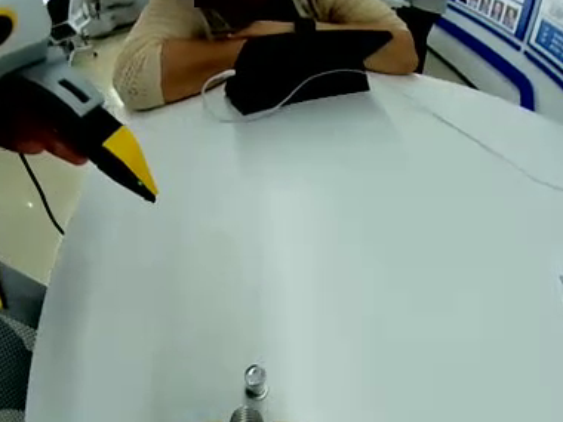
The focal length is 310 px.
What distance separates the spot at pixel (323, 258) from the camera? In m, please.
0.268
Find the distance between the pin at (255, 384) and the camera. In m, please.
0.145
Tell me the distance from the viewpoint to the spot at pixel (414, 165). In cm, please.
36.7
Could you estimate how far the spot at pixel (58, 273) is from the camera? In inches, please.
9.6
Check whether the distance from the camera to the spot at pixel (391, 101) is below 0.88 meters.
Yep.
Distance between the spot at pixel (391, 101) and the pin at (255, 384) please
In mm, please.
475
